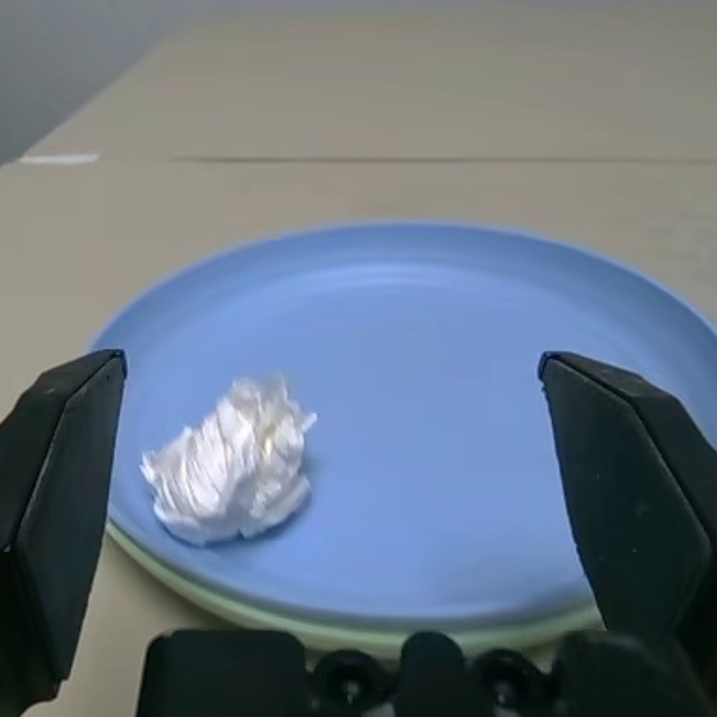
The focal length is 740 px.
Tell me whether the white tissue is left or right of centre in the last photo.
Left.
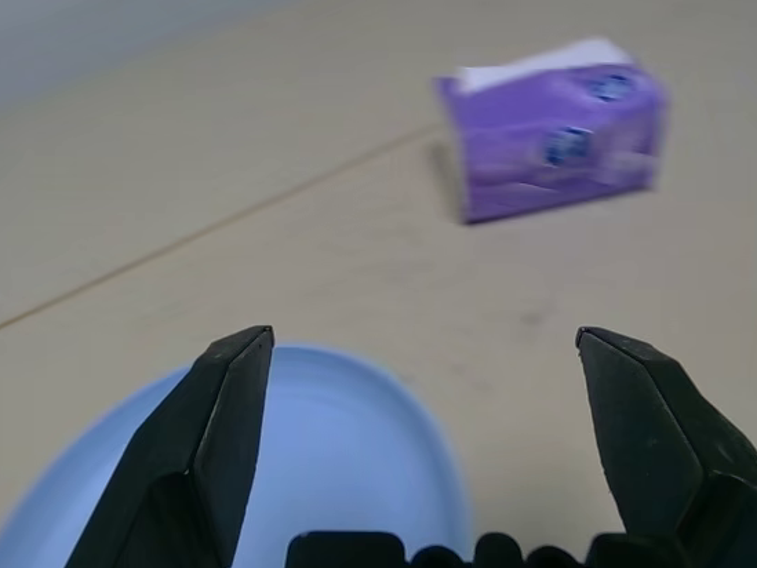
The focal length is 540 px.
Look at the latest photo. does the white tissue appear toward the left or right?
Right.
